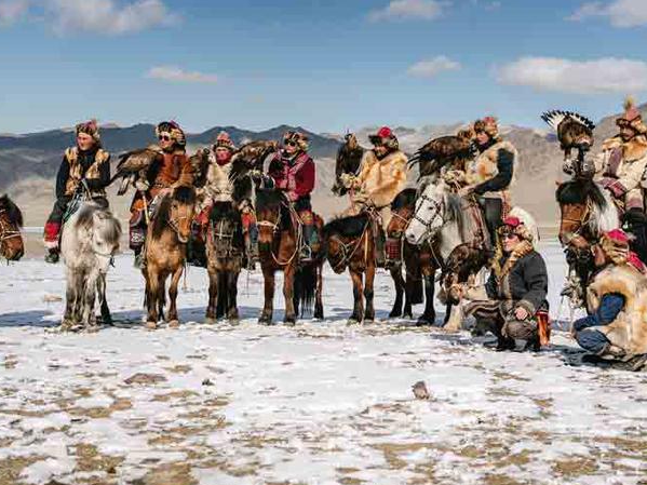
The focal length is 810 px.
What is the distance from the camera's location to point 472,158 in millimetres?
13415

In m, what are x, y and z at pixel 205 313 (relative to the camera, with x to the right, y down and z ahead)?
(-2.12, 1.28, 14.87)

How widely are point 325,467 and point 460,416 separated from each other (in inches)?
75.0

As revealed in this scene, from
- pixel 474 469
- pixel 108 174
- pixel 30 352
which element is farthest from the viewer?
pixel 108 174

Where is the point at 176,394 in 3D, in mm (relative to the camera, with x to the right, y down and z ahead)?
(-1471, 1527, 8300)

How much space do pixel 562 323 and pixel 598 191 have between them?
3.79 meters

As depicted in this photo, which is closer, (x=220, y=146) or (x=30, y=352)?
(x=30, y=352)

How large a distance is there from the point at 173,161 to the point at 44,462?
25.4 ft

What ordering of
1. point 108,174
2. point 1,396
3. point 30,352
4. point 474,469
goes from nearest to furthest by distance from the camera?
point 474,469
point 1,396
point 30,352
point 108,174

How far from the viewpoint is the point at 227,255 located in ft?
43.2

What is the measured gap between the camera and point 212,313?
1376 centimetres

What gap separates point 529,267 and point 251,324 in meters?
5.03

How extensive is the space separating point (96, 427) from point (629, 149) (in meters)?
8.59

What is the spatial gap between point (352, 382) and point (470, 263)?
13.6 ft

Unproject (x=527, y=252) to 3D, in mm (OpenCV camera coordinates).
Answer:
(2674, 128, 10555)

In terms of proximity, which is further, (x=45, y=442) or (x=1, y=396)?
(x=1, y=396)

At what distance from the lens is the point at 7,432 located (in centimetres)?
680

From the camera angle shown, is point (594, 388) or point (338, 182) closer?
point (594, 388)

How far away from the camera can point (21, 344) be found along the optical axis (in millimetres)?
11215

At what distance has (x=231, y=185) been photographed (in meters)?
13.1

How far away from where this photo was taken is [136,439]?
6.66 metres

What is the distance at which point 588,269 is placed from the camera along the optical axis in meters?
11.2

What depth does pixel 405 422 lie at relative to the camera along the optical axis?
716cm
